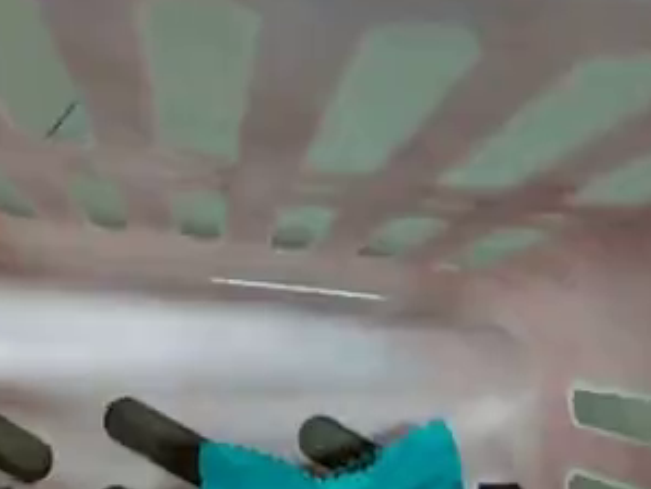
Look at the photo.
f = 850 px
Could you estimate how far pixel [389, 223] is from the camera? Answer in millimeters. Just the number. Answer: 131
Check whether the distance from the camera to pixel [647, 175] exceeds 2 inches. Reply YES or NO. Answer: YES.
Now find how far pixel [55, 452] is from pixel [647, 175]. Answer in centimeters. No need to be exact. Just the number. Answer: 14
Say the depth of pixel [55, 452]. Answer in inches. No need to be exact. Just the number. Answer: 7
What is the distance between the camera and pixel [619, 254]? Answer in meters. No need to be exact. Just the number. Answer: 0.13
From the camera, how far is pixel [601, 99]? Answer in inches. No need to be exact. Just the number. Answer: 3
